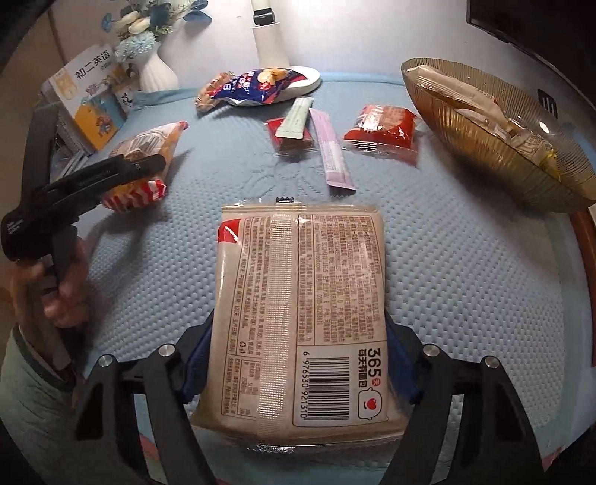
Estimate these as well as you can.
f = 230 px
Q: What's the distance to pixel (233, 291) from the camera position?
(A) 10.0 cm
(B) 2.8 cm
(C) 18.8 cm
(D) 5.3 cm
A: (A)
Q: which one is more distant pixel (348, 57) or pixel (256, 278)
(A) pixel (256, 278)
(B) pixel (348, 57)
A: (B)
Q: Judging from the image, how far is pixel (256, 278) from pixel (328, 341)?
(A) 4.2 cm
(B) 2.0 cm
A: (A)
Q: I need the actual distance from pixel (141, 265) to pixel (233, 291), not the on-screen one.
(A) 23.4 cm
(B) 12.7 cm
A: (B)
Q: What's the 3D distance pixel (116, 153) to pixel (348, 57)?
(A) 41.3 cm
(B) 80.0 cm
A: (A)
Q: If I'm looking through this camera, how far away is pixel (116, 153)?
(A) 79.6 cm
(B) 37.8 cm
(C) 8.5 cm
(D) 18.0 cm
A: (D)
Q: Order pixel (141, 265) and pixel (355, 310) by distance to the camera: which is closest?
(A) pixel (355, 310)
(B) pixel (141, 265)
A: (A)
